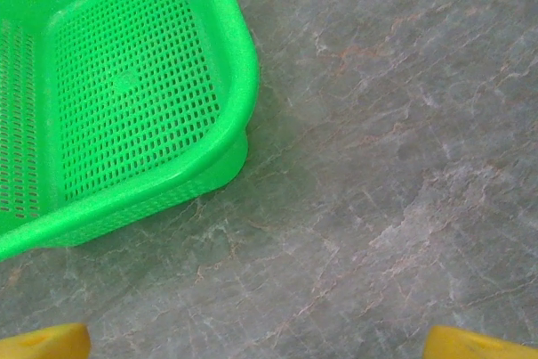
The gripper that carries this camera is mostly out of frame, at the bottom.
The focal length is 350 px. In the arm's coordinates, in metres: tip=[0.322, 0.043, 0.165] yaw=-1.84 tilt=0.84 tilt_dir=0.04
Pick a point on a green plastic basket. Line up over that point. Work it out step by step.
Green plastic basket: at (112, 106)
Spot straight below the gripper: (331, 336)
Gap right in the picture ≈ -0.198 m
Gap up in the picture ≈ 0.212 m
Picture right, in the arm's axes = (cos(yaw), sin(yaw)) = (cos(-1.84), sin(-1.84)) = (-0.266, -0.964)
Picture up, in the arm's axes = (-sin(yaw), cos(yaw)) = (0.964, -0.266)
Move = gap right · picture right + gap up · picture up = -0.198 · (-0.266, -0.964) + 0.212 · (0.964, -0.266) = (0.257, 0.134) m
Target = tip + move = (0.322, 0.043) + (0.257, 0.134) = (0.579, 0.177) m
Distance to move = √(0.257² + 0.134²) = 0.290 m
Lined up before moving (within 0.02 m)? 0.290 ≥ 0.02, so no
